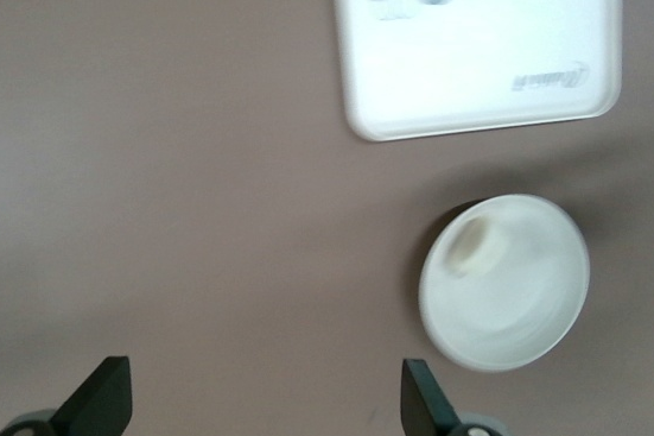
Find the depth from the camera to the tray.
487 millimeters

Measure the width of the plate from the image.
205 millimeters

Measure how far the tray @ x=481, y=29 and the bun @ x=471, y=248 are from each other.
239 millimeters

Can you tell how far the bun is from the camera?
520 millimeters

